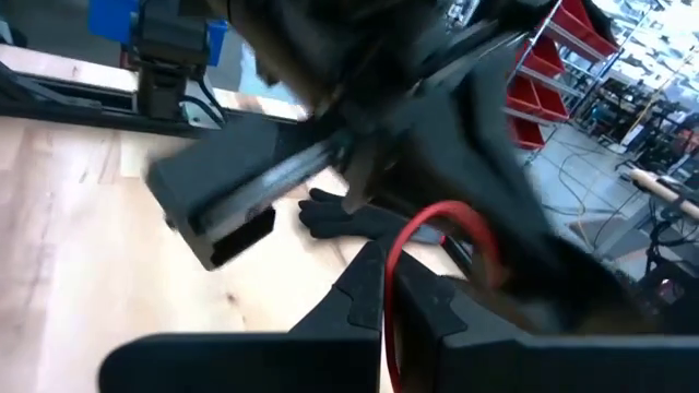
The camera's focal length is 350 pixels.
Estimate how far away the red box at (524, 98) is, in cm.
288.8
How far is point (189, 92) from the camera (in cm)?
49.3
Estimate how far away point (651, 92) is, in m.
4.199
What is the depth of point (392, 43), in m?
0.119
